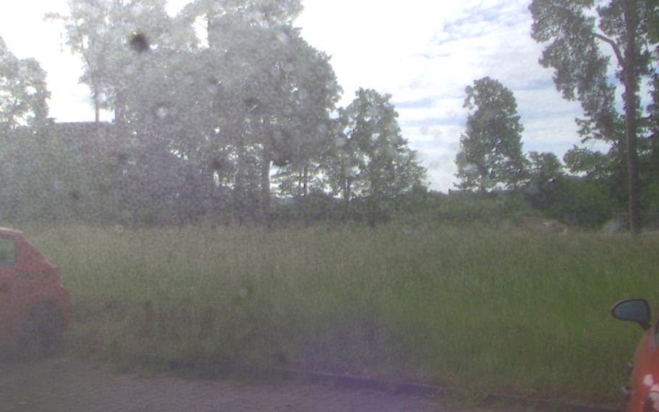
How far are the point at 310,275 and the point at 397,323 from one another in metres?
1.05

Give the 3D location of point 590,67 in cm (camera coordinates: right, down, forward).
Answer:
(1492, -779, 4486)

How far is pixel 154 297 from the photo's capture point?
8.66 metres

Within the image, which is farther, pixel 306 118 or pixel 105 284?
pixel 306 118

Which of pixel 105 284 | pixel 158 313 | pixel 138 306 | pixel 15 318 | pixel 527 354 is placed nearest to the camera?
pixel 527 354

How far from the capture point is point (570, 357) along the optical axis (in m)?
6.43

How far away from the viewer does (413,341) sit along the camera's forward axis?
7107 mm

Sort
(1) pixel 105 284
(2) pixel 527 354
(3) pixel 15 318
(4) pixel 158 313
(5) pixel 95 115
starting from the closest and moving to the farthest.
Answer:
1. (2) pixel 527 354
2. (3) pixel 15 318
3. (4) pixel 158 313
4. (1) pixel 105 284
5. (5) pixel 95 115

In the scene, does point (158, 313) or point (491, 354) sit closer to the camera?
point (491, 354)

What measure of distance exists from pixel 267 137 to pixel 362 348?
152 feet

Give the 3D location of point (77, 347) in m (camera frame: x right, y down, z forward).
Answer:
(-2.92, 1.58, 7.93)

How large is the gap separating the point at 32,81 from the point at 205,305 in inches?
2745

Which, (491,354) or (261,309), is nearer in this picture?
(491,354)

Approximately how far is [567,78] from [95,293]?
133 feet

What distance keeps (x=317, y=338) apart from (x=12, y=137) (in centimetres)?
6570

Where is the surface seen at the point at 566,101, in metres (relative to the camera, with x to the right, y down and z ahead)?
(13.73, -5.90, 45.05)

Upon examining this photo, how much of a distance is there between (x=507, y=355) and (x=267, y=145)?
1846 inches

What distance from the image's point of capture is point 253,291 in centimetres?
799

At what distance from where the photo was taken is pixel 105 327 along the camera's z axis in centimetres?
854

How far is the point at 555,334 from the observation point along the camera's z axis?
680 cm

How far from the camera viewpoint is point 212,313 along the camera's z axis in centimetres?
799

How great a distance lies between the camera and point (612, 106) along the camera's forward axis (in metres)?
44.6

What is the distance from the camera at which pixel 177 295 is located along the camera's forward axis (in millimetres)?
8864
